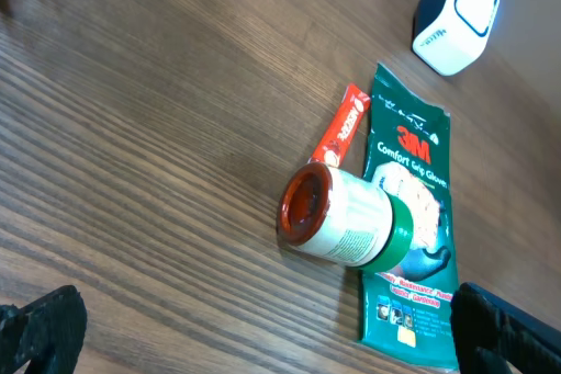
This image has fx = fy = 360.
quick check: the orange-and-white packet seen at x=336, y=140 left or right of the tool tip Right
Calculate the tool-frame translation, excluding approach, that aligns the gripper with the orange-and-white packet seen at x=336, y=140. 6.1 centimeters right, 4.3 centimeters down
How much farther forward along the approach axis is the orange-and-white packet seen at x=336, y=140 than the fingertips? Roughly 24.3 centimeters
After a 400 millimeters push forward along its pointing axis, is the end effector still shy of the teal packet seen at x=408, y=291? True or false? False
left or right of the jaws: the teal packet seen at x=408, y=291 Right
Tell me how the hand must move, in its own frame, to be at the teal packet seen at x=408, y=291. 12.5 centimeters right, 16.0 centimeters down, 17.2 centimeters forward
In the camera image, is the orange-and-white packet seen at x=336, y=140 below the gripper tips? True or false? False
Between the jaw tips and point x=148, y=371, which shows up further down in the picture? Point x=148, y=371
